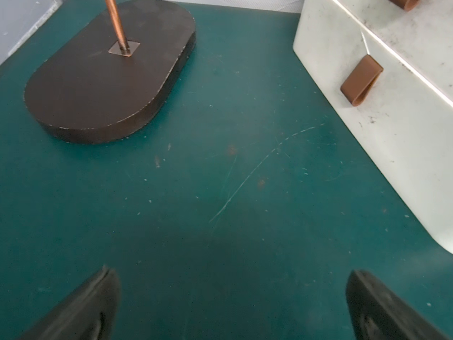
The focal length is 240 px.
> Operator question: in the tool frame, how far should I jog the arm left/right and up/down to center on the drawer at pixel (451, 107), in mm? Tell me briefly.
It's 129 millimetres right and 44 millimetres up.
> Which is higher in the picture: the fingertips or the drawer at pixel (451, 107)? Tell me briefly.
The drawer at pixel (451, 107) is higher in the picture.
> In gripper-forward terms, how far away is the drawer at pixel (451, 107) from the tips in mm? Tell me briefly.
Approx. 75 millimetres.
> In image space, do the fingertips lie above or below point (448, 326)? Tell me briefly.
In the image, the fingertips are above point (448, 326).
